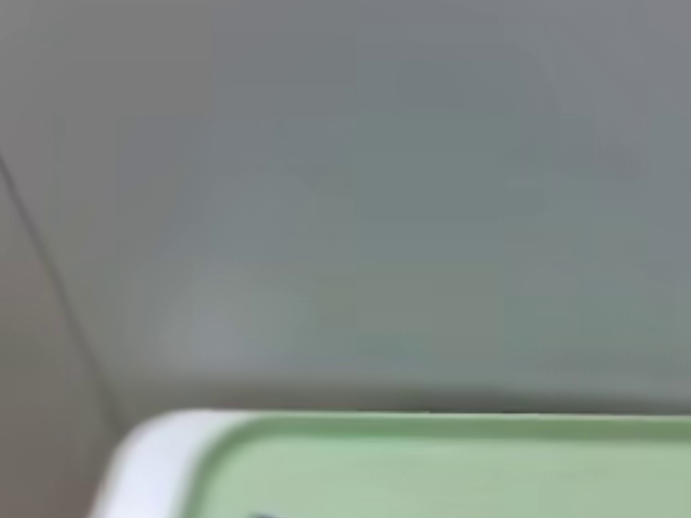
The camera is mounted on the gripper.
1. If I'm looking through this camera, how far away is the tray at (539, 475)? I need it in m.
0.556
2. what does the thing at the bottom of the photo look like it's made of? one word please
plastic
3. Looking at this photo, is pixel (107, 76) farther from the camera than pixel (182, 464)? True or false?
False.
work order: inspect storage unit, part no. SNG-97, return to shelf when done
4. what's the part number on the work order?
it's SNG-97
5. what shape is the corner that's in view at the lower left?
it's rounded, curving smoothly from the side into the top edge.
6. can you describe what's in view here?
a pale green surface with a white rounded border fills the bottom of the view, looking like a tray or a board. behind it is a plain, blurry grey surface, with a thin dark line running down the left side. a tiny dark bit of something just peeks in at the bottom edge.
